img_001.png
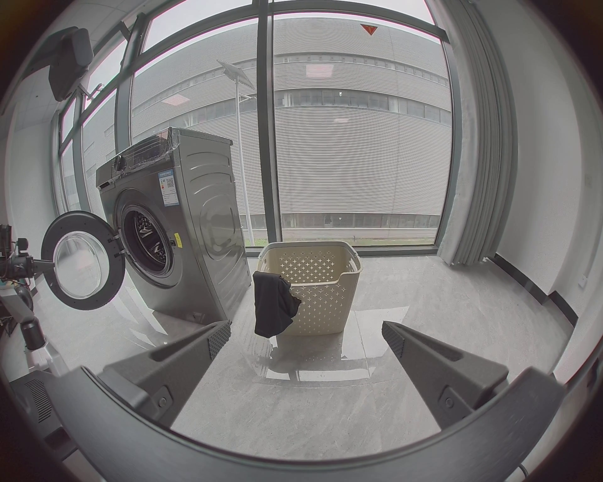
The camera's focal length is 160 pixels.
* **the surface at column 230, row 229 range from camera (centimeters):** 74.1
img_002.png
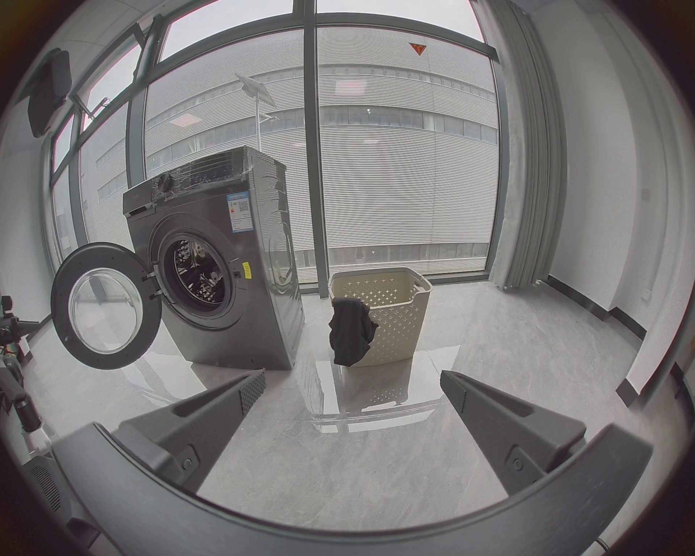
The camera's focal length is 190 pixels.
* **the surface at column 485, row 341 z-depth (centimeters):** 81.4
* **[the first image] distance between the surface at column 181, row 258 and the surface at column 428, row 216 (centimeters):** 169.2
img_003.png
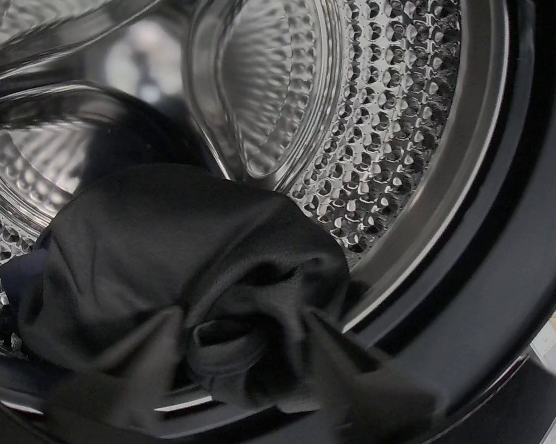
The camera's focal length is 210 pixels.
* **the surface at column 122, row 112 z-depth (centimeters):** 14.3
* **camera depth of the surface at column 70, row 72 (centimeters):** 9.5
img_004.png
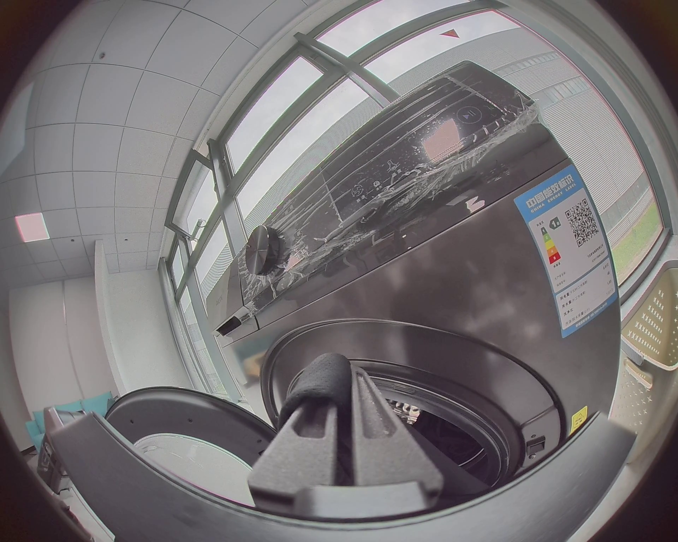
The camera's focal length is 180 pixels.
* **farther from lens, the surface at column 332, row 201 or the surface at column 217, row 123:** surface at column 217, row 123
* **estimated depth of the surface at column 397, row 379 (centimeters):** 15.6
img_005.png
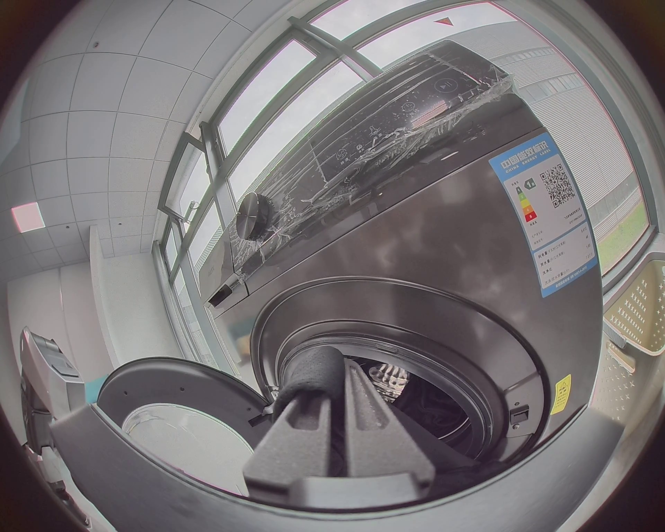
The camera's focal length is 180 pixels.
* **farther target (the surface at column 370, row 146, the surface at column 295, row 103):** surface at column 295, row 103
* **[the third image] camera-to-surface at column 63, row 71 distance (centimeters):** 9.1
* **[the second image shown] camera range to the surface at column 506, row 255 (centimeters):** 115.9
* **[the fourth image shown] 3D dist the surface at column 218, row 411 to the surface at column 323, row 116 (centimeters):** 151.8
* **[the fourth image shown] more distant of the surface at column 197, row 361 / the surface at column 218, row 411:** surface at column 197, row 361
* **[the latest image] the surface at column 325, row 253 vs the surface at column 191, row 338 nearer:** surface at column 325, row 253
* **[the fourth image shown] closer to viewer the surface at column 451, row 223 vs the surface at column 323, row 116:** surface at column 451, row 223
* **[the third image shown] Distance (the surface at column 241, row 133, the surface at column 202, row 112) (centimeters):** 6.1
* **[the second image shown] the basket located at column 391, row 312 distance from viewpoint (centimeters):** 64.2
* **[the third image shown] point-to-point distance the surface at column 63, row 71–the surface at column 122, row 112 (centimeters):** 7.2
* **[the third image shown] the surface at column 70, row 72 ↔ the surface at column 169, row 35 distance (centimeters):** 9.8
